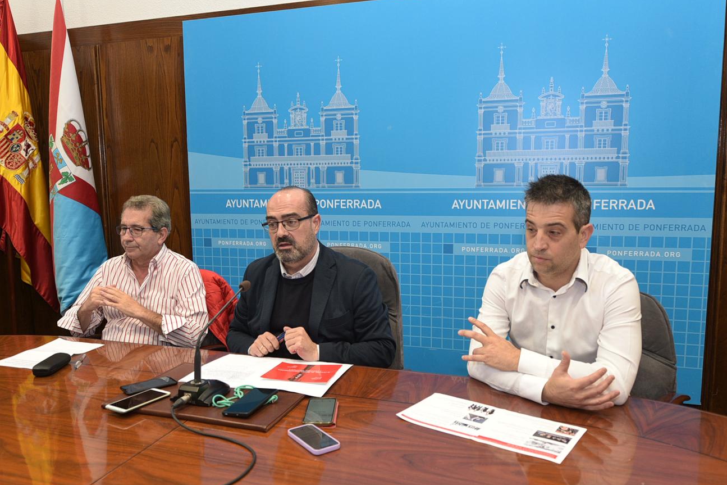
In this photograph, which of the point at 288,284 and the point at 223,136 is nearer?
the point at 288,284

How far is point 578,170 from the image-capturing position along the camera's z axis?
9.52 ft

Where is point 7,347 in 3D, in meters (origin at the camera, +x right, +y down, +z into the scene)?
(-1.28, 0.38, 1.95)

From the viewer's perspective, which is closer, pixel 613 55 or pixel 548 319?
pixel 548 319

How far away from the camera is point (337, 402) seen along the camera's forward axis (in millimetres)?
1388

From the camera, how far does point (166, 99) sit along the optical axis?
11.5ft

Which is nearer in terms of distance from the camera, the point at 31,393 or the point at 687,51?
the point at 31,393

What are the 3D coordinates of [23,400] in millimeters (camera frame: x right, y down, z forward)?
(-900, 418, 1435)

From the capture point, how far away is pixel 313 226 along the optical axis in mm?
2169

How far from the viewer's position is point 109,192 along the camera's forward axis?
3702mm

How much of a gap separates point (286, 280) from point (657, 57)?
2.07 metres

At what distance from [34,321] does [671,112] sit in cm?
416

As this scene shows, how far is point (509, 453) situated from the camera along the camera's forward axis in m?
1.14

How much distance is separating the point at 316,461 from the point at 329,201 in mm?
2295

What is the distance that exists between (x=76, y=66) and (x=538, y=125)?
2.95m

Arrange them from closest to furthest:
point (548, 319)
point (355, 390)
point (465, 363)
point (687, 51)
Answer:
point (355, 390), point (548, 319), point (687, 51), point (465, 363)

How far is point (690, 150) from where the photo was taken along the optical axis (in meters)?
2.74

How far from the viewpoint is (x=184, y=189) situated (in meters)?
3.55

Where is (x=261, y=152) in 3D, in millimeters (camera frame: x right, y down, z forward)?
(-618, -544, 3366)

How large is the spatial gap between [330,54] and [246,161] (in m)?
0.80

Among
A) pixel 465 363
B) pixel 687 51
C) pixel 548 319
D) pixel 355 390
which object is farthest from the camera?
pixel 465 363

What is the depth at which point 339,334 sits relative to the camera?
2062 millimetres

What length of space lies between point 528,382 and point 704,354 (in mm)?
1923
